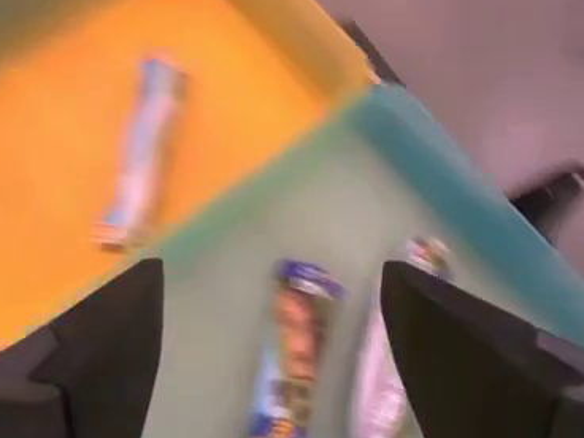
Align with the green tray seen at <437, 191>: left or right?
right
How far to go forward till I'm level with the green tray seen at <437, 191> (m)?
0.20
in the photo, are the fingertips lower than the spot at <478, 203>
yes
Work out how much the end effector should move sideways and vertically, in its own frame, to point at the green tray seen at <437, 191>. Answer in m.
0.12 right, 0.05 down
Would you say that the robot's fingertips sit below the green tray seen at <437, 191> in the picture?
yes
